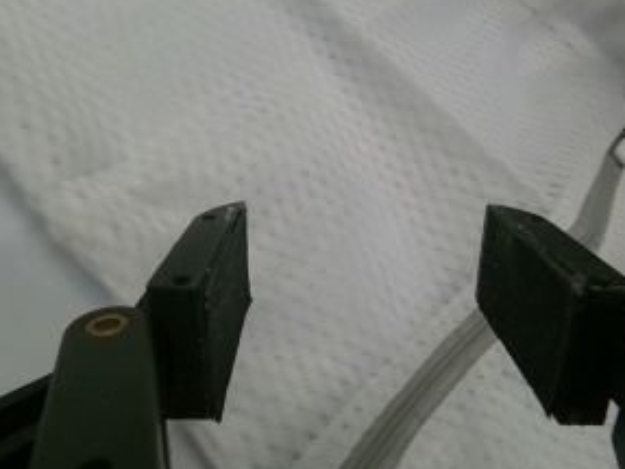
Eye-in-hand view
Q1. i need the depth for the zipper @ (x=464, y=354)
Use inches. No need to be exact. Format: JSON
A1. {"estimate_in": 7}

Q2. What's the depth to pixel (x=133, y=275), in inches? No need to be exact. Format: JSON
A2. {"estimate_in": 6}

Q3. Estimate the camera's range to pixel (x=1, y=374). Use inches. No need to be exact. Format: JSON
A3. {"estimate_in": 5}

